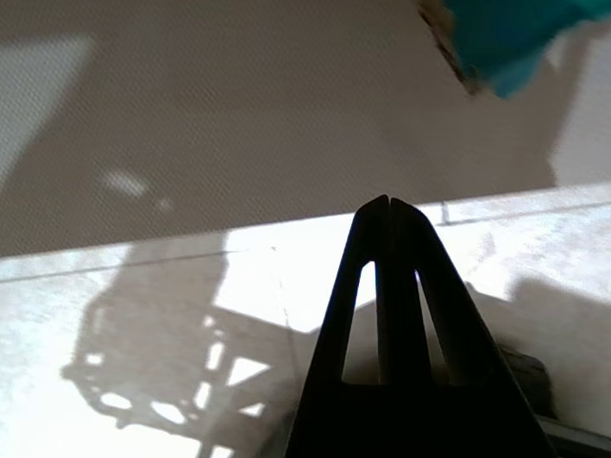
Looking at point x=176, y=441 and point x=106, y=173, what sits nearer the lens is point x=106, y=173.
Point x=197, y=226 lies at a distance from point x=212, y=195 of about 13 millimeters.
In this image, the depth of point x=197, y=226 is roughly 201 millimeters.
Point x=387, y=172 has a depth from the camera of 194 millimeters.
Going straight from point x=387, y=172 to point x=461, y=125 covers 29 millimeters.
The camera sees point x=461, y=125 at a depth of 188 millimeters.
